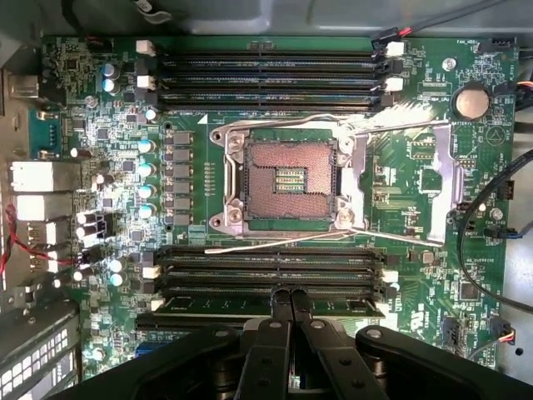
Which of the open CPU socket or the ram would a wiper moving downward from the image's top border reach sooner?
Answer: the open CPU socket
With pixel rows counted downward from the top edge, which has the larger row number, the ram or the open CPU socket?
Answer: the ram
